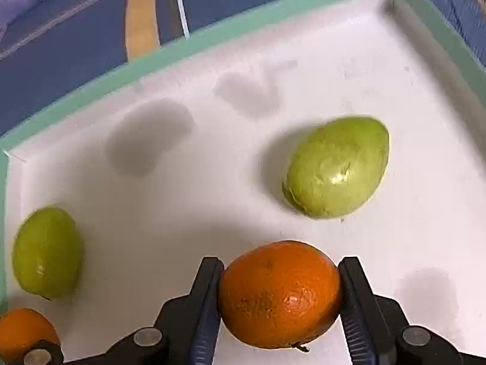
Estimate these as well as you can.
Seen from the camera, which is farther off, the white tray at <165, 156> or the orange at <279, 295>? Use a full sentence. Between the white tray at <165, 156> and the orange at <279, 295>, the greater distance from the camera belongs to the white tray.
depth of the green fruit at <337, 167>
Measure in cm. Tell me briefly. The green fruit at <337, 167> sits 14.4 centimeters from the camera.
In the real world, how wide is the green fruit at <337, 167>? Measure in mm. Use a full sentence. The real-world width of the green fruit at <337, 167> is close to 37 millimeters.
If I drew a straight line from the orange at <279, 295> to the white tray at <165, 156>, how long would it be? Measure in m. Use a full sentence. A string stretched from the orange at <279, 295> to the white tray at <165, 156> would measure 0.131 meters.
